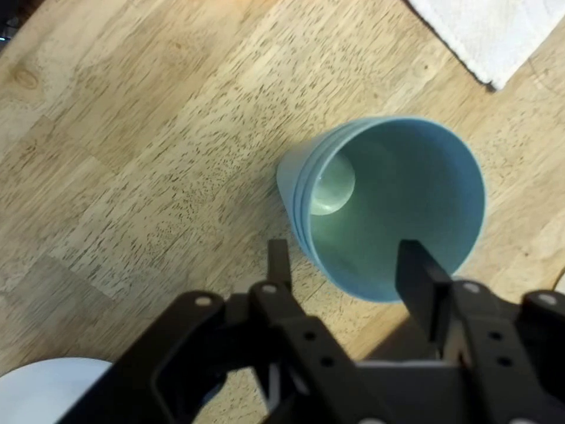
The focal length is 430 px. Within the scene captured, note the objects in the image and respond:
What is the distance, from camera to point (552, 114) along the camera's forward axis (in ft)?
1.272

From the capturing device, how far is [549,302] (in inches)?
4.68

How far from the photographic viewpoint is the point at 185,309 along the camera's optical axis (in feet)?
0.370

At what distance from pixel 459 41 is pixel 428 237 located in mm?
185

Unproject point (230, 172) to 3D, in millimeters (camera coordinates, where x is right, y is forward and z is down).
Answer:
(-41, 340, -31)

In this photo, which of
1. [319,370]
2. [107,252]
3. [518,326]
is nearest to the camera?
[319,370]

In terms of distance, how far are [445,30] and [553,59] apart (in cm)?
10.6

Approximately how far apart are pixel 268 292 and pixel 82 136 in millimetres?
245

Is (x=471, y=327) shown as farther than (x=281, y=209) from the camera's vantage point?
No

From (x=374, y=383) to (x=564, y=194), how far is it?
1.346 ft

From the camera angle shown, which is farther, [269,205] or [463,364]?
[269,205]

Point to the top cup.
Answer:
(399, 183)

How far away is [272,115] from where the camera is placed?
33.4 centimetres

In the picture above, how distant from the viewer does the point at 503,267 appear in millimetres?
424

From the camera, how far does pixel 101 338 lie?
35.5cm

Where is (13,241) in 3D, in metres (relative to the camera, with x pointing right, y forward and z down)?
(-0.202, 0.318, 0.022)

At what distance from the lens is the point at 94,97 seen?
0.991 ft

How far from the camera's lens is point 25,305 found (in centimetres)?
33.3
